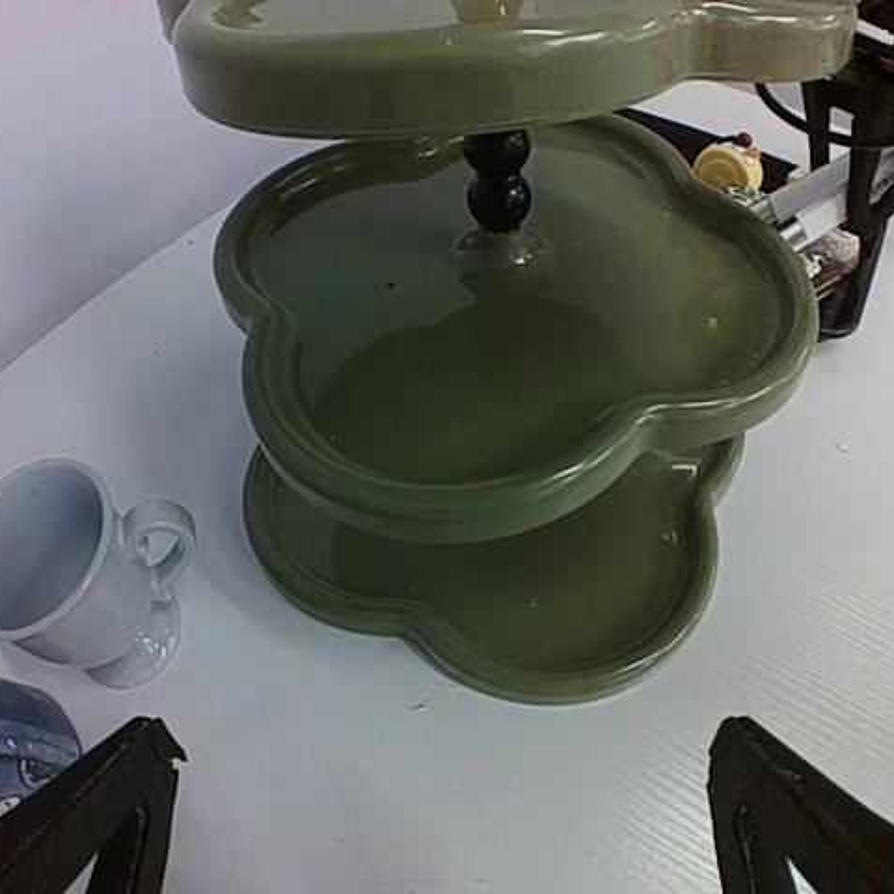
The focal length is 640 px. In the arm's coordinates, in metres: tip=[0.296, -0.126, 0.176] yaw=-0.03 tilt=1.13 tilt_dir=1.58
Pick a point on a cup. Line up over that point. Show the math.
Cup: pixel (56, 578)
Where the gripper would land: (481, 831)
Gap right in the image ≈ -0.204 m
Gap up in the image ≈ 0.097 m
Image right, in the arm's axes = (cos(yaw), sin(yaw)) = (cos(-0.03), sin(-0.03)) = (1.000, -0.030)
Image up, in the arm's axes = (-sin(yaw), cos(yaw)) = (0.030, 1.000)
Move = gap right × image right + gap up × image up = -0.204 × (1.000, -0.030) + 0.097 × (0.030, 1.000) = (-0.201, 0.103) m
Goal = tip + move = (0.296, -0.126) + (-0.201, 0.103) = (0.095, -0.023) m
Distance to move = √((-0.201)² + 0.103²) = 0.226 m
Lined up before the move (within 0.02 m)? 0.226 ≥ 0.02, so no
